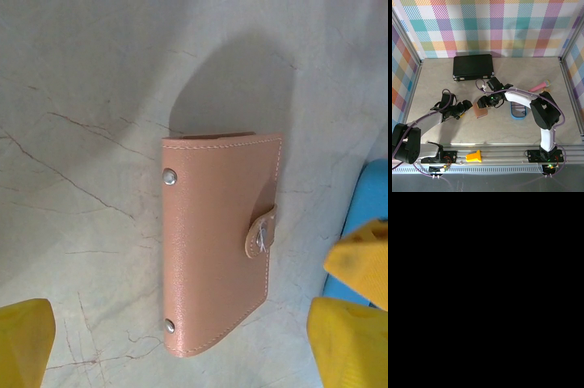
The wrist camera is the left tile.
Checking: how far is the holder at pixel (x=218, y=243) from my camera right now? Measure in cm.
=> 15.0 centimetres
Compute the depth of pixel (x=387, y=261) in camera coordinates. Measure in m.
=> 0.160 metres
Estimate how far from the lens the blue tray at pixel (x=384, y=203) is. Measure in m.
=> 0.311 metres
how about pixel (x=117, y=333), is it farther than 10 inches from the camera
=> no
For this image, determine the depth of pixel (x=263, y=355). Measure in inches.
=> 10.5 inches
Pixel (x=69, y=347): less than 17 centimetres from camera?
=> yes
